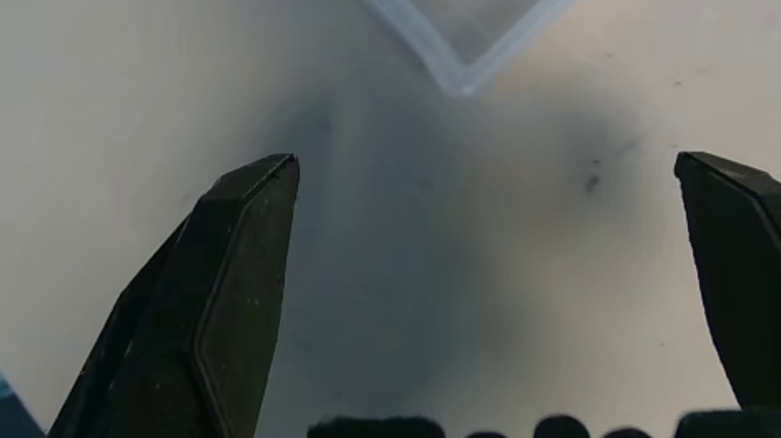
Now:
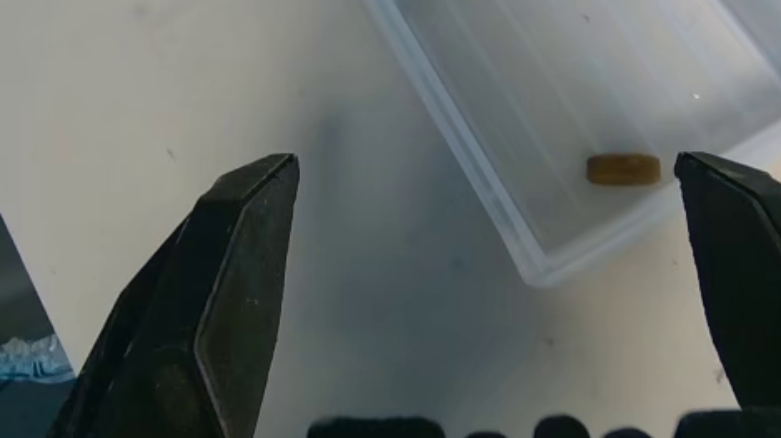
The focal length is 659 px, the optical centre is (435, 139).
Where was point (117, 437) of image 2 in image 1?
on the gripper
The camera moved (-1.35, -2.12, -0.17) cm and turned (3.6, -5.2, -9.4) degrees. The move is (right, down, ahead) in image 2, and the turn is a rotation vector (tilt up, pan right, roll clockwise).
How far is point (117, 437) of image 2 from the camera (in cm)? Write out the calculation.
In image 1: it moves with the camera, so can't triangulate
Estimated depth ≈ 6.8 cm
